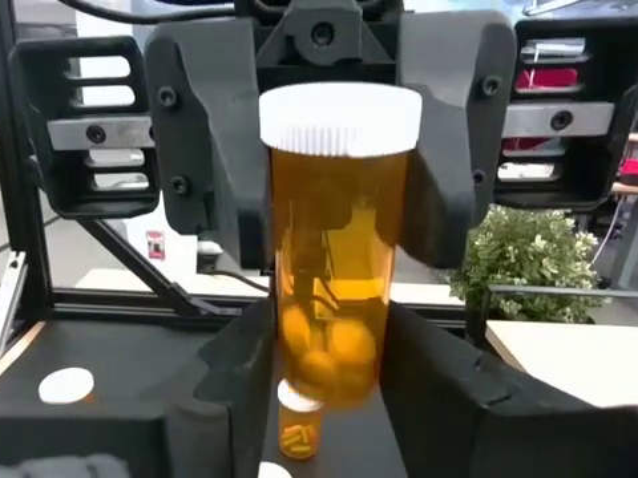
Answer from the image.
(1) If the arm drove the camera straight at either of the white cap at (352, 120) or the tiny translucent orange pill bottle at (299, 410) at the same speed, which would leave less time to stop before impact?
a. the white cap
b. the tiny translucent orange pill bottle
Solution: a
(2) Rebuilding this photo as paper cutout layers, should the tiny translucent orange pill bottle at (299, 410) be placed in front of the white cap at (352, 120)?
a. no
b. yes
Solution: a
